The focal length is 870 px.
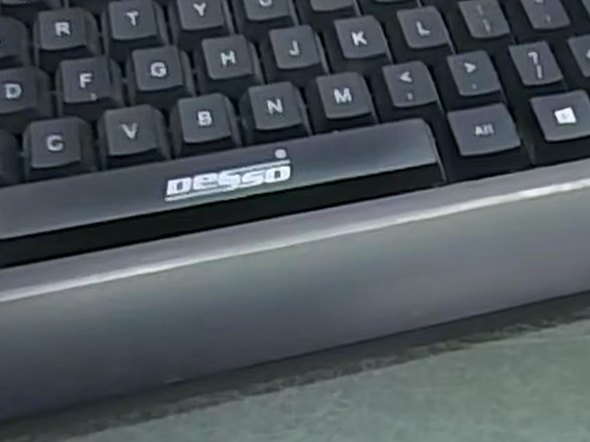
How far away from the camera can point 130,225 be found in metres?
0.220

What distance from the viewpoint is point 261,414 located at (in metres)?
0.220

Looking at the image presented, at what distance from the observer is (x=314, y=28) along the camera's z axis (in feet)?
0.820

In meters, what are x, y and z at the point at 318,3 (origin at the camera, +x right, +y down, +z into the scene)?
(0.008, -0.065, 0.255)

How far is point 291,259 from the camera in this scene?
22.2 cm

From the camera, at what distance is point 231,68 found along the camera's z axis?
242mm

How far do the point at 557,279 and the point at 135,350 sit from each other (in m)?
0.110

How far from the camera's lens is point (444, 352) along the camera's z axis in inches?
9.00

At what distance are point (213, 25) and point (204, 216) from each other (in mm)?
63

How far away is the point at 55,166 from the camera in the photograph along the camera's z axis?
0.228 metres

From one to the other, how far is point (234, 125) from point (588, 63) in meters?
0.104

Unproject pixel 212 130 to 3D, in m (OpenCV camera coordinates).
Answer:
(-0.021, -0.024, 0.233)

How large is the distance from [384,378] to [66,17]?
0.135m

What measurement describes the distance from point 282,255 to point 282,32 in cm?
6.9

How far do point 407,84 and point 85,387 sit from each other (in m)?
0.116

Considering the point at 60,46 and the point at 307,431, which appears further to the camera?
the point at 60,46

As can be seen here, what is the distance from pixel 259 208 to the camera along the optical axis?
8.79 inches

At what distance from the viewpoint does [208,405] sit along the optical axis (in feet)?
0.725

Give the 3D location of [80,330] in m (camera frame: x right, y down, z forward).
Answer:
(-0.051, 0.026, 0.218)
